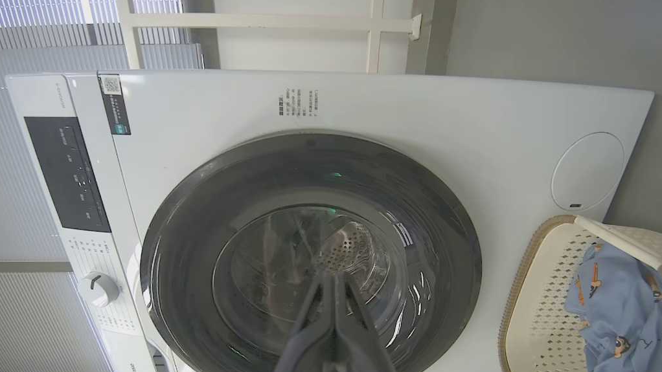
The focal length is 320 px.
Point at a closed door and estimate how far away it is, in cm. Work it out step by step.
Position in the image: (182, 210)
Endpoints: (142, 280), (478, 243)
Size in pixels = √((478 - 142)² + (280 - 243)²) = 338 px
Real size ≈ 42.8 cm
Distance = focal length · real size / size in pixels = 320 · 42.8 / 338 = 40.5 cm
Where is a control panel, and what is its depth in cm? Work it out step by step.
Position in the image: (65, 171)
Endpoints: (50, 117), (84, 230)
Size in pixels = √((84 - 50)² + (230 - 117)²) = 118 px
Real size ≈ 14.5 cm
Distance = focal length · real size / size in pixels = 320 · 14.5 / 118 = 39.3 cm
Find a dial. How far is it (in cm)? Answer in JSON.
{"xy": [98, 288], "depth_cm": 44.8}
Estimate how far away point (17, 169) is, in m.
1.143
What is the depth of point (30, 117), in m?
0.362
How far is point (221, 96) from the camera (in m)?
0.348
